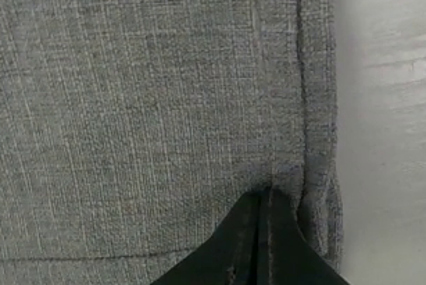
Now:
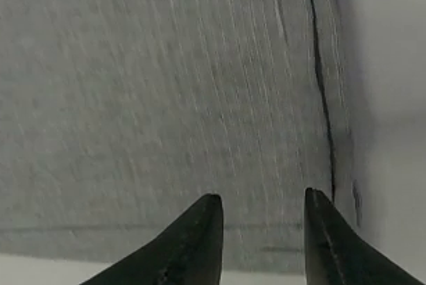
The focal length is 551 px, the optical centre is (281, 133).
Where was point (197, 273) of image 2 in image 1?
on the gripper
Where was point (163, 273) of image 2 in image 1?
on the gripper
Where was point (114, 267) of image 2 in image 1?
on the gripper
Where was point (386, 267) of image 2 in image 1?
on the gripper
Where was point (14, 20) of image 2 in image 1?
out of view
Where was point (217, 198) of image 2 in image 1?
on the gripper
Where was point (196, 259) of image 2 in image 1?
on the gripper
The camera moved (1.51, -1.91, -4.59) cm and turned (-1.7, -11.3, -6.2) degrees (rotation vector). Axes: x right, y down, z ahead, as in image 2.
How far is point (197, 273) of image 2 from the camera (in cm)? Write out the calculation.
Match in image 1: it moves with the camera, so can't triangulate
Depth ≈ 10.5 cm
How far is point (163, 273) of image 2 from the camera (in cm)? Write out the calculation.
Match in image 1: it moves with the camera, so can't triangulate
Depth ≈ 9.0 cm
